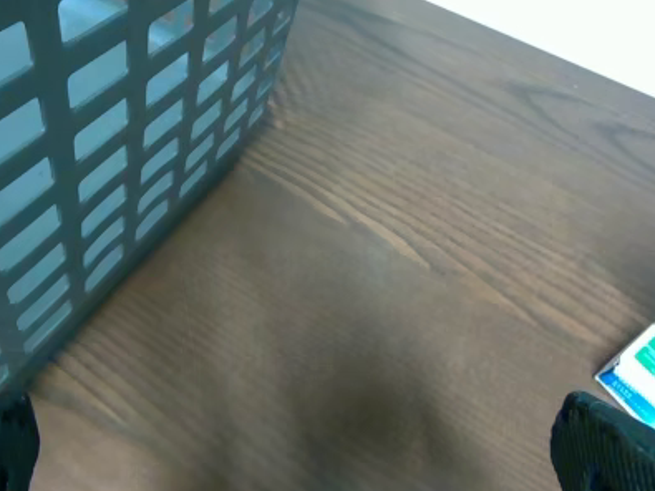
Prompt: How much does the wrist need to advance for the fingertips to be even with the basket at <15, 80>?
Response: 6.4 cm

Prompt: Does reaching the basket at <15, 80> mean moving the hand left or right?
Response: Left

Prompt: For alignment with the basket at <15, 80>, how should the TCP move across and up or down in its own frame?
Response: 6.7 cm to the left; 4.8 cm up

